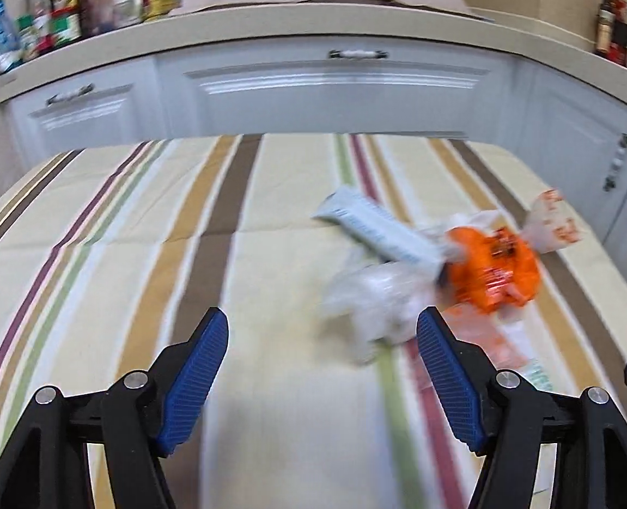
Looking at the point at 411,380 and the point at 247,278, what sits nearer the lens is the point at 411,380.
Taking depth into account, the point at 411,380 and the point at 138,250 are 23 cm apart.
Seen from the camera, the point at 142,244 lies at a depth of 26 cm.
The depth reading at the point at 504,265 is 19 cm.
